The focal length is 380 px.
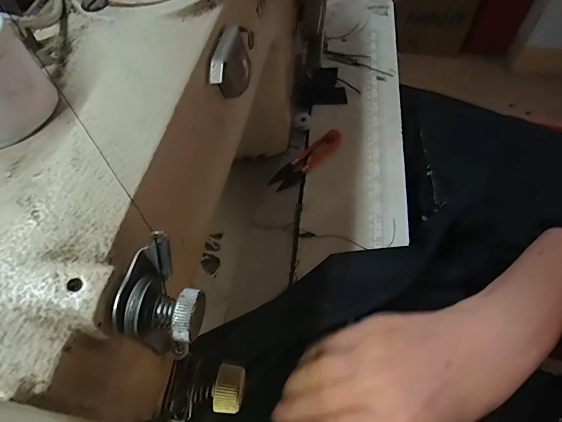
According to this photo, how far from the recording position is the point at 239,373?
0.583 ft

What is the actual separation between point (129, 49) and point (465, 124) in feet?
2.06

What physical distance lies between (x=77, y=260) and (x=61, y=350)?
0.02 meters

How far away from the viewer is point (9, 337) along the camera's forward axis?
92 millimetres

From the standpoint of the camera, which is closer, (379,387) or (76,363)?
(76,363)

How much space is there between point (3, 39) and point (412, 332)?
0.787ft

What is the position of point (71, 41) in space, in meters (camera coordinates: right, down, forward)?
(-0.084, -0.068, 0.154)

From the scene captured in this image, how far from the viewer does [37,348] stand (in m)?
0.09

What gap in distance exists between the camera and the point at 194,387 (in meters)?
0.17

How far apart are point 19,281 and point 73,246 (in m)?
0.01

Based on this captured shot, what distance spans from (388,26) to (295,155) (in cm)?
27.3

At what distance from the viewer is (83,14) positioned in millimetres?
163

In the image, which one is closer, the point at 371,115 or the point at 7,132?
the point at 7,132

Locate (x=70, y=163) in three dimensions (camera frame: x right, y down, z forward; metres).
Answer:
(-0.065, -0.015, 0.119)

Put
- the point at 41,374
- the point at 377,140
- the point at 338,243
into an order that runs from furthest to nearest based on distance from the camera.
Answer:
the point at 377,140, the point at 338,243, the point at 41,374

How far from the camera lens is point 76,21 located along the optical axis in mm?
161

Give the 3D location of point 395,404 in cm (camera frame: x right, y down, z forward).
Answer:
(6.4, 10.7, 21.5)

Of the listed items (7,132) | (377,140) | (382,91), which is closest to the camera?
(7,132)

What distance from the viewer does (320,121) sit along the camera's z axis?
0.47 m

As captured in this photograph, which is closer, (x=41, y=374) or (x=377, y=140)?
(x=41, y=374)

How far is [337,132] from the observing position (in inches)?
17.22

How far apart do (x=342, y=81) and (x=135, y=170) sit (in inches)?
16.37

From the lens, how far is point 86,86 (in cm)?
13.8
